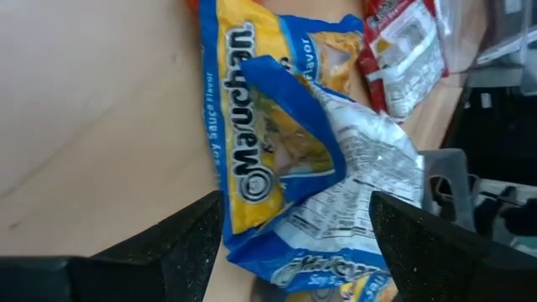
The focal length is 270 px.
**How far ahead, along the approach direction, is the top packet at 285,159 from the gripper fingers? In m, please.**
I'd say 0.050 meters.

